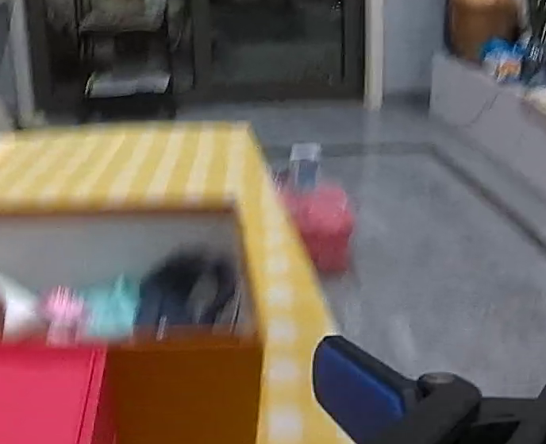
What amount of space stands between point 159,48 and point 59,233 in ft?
7.739

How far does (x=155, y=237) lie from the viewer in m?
0.531

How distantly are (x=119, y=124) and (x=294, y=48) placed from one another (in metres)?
0.979

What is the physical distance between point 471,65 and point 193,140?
175.9 cm

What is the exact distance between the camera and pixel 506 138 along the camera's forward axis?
6.927ft

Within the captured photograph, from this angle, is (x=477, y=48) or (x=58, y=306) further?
(x=477, y=48)

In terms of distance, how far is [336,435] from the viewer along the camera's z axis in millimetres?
424

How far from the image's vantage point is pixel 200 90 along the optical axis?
2846mm

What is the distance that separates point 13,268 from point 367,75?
2.613 m

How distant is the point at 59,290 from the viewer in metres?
0.538

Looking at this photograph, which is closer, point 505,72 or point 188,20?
point 505,72

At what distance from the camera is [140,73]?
273.5 centimetres

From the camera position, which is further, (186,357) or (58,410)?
(186,357)

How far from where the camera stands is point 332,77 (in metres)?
2.995

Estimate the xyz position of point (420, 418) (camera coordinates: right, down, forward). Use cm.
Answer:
(2.5, 3.1, 9.1)

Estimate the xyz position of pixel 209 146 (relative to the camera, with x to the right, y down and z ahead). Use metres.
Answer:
(-0.109, -0.130, 1.020)

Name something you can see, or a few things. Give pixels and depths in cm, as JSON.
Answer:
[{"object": "grey floor", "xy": [490, 299], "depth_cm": 134.3}, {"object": "dark bundled garment", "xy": [192, 283], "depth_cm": 54.5}]

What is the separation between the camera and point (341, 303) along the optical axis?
133.0 centimetres
